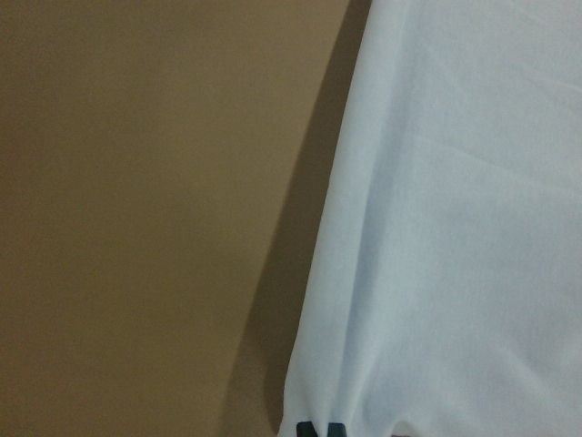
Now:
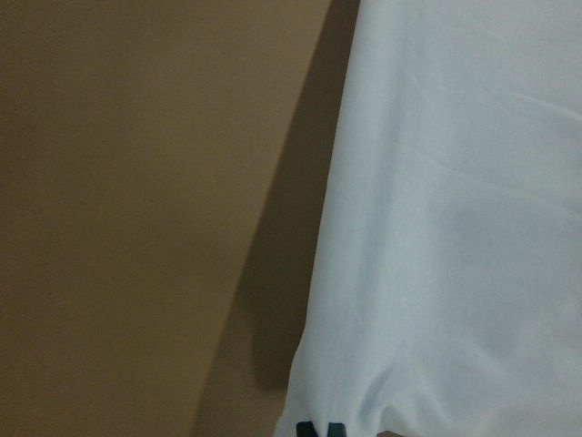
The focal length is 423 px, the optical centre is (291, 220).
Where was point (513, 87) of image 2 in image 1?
[556, 76]
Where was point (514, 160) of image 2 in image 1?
[558, 157]
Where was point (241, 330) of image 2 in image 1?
[257, 351]
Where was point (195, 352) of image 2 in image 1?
[206, 375]
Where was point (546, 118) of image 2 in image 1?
out of view
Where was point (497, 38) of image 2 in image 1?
[538, 22]
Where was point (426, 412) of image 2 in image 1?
out of view
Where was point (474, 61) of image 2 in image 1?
[512, 47]
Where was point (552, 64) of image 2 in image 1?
out of view
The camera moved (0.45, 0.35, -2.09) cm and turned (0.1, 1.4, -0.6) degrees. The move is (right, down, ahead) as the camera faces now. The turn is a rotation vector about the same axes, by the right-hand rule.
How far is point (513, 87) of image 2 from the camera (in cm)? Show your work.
Same point in image 1: (556, 76)
Lens distortion: small
Without the rotation = (556, 76) rotated by (-0.1, -1.4, 0.6) degrees = (543, 82)
Shift in x = 543 − 513 = 30 px
Pixels from centre = 543 − 291 = 252 px
Depth = (focal length × move right − pixels from centre × move ahead) / shift = (423 × 0.45 − 252 × (-2.09)) / 30 = (190.35 − (-526.68)) / 30 = 717.03 / 30 = 23.9 cm
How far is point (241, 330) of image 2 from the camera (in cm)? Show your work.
Same point in image 1: (257, 351)
Lens distortion: small
Without the rotation = (257, 351) rotated by (-0.1, -1.4, 0.6) degrees = (245, 352)
Shift in y = 352 − 330 = 22 px
Pixels from centre = 352 − 220 = 132 px
Depth = (focal length × move down − pixels from centre × move ahead) / shift = (423 × 0.35 − 132 × (-2.09)) / 22 = (148.05 − (-275.88)) / 22 = 423.93 / 22 = 19.3 cm
